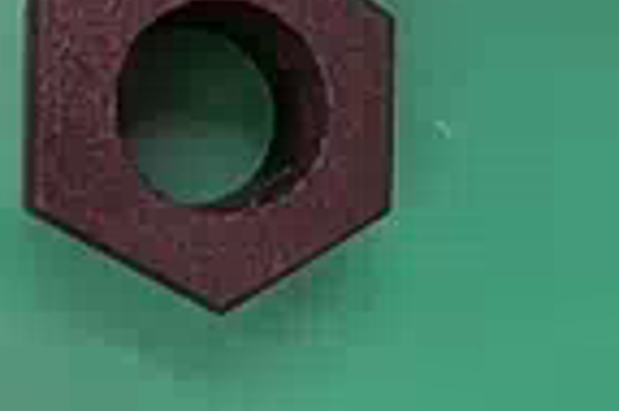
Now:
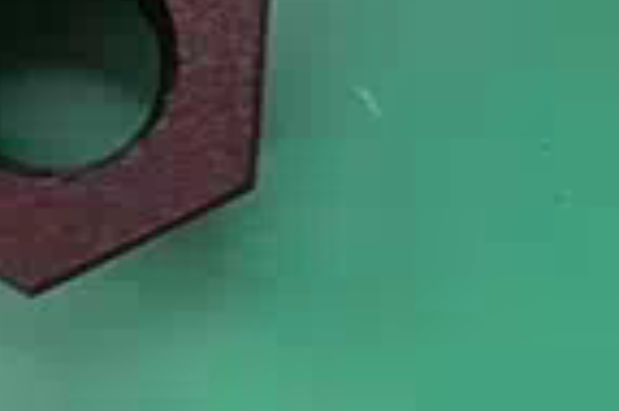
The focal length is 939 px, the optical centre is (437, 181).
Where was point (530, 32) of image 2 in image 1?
[573, 64]
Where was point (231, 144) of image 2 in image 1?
[372, 179]
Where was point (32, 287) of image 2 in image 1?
[222, 306]
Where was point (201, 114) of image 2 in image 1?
[349, 154]
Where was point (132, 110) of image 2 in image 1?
[253, 149]
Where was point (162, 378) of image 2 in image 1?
[286, 381]
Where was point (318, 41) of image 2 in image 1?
[402, 81]
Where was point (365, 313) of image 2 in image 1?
[450, 314]
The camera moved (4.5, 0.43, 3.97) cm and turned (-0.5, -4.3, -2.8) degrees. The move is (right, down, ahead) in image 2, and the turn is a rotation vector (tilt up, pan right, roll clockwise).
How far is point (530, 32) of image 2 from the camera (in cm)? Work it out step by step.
Match in image 1: (573, 64)
Lens distortion: small
Without the rotation = (573, 64) rotated by (0.5, 4.3, 2.8) degrees = (652, 63)
Shift in x = 652 - 530 = 122 px
Pixels from centre = 652 - 437 = 215 px
Depth = (focal length * move right - pixels from centre * move ahead) / shift = (939 * 4.5 - 215 * 3.97) / 122 = (4225.5 - 853.55) / 122 = 3371.95 / 122 = 27.6 cm
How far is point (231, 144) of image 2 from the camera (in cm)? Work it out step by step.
Match in image 1: (372, 179)
Lens distortion: small
Without the rotation = (372, 179) rotated by (0.5, 4.3, 2.8) degrees = (443, 169)
Shift in x = 443 - 231 = 212 px
Pixels from centre = 443 - 437 = 6 px
Depth = (focal length * move right - pixels from centre * move ahead) / shift = (939 * 4.5 - 6 * 3.97) / 212 = (4225.5 - 23.82) / 212 = 4201.68 / 212 = 19.8 cm
